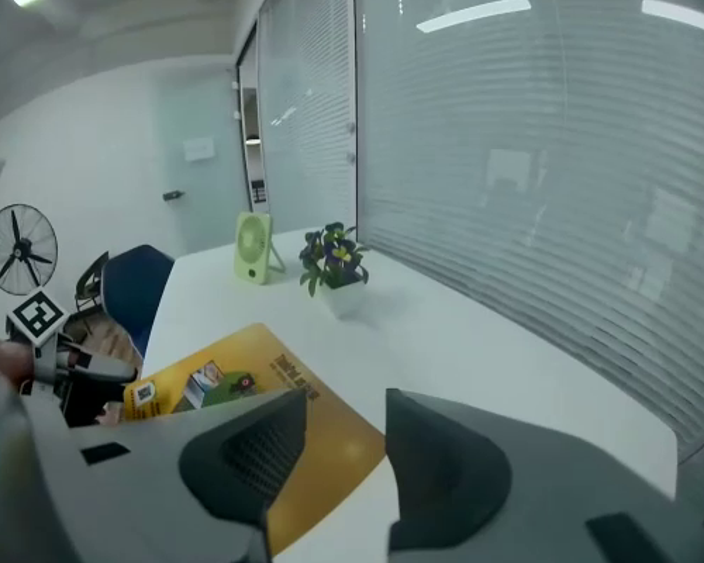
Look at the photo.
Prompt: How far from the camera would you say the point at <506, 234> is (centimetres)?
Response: 35.4 centimetres

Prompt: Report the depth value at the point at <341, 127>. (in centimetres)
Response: 62.4 centimetres

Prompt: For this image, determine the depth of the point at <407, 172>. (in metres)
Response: 0.495 metres

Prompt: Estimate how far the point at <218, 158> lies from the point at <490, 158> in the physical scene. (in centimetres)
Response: 241.5 centimetres

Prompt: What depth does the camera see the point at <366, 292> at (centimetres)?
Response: 44.1 centimetres

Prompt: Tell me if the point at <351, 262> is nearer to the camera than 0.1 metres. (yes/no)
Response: no

